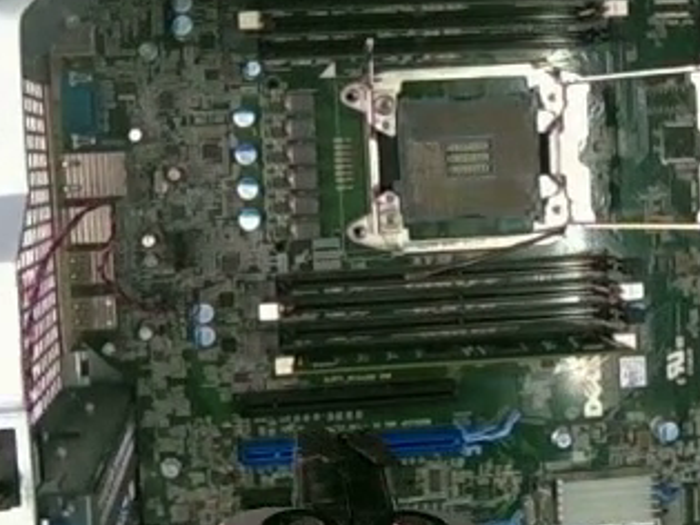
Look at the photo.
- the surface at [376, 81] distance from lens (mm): 355
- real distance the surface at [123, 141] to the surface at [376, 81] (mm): 106
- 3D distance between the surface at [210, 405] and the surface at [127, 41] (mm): 153
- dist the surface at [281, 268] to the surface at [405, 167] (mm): 65
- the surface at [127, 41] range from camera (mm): 343
